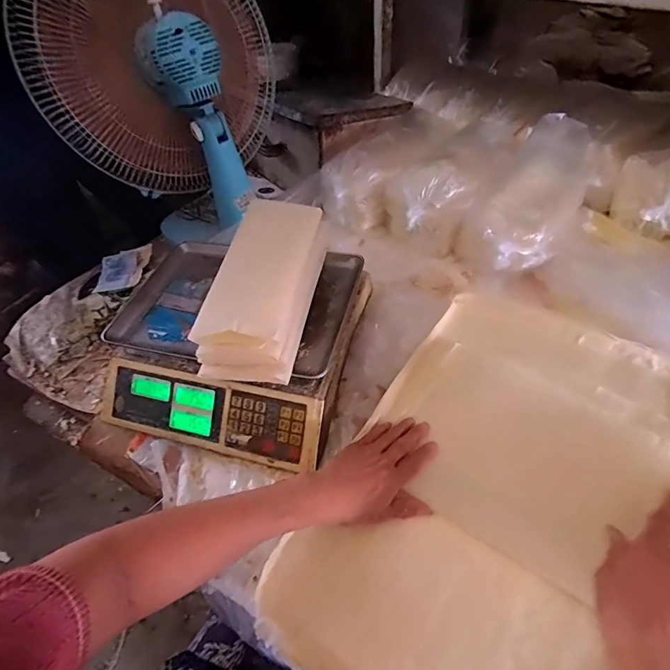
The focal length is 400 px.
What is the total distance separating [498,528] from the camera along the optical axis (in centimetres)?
44.4

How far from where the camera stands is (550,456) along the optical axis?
0.444 m

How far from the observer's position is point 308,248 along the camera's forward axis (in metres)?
0.526

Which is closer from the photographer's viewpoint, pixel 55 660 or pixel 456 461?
pixel 55 660

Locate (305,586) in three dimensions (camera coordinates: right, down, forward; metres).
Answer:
(-0.030, 0.257, 0.408)

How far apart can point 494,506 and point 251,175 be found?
0.973 metres

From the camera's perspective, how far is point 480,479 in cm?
46.6

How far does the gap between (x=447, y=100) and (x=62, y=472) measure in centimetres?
144.1

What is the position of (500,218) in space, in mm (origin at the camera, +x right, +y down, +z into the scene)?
(268, -189, 648)

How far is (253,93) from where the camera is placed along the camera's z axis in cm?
78.3

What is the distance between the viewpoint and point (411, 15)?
1074 millimetres

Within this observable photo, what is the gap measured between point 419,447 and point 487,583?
0.480ft

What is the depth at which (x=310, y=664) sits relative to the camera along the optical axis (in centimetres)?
37.1

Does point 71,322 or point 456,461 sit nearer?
point 456,461

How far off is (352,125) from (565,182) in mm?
424

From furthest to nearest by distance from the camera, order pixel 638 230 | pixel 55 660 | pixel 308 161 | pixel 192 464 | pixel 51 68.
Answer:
pixel 308 161
pixel 638 230
pixel 51 68
pixel 192 464
pixel 55 660

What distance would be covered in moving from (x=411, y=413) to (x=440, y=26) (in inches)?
45.77

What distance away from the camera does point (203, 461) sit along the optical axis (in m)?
0.543

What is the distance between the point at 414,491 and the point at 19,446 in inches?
48.18

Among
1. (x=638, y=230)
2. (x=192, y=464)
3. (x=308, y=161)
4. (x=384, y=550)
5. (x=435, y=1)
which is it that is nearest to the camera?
(x=384, y=550)

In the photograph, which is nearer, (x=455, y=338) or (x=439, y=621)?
(x=439, y=621)

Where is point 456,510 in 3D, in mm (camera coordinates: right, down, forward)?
(140, 203, 462)

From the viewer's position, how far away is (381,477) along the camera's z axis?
0.418 metres
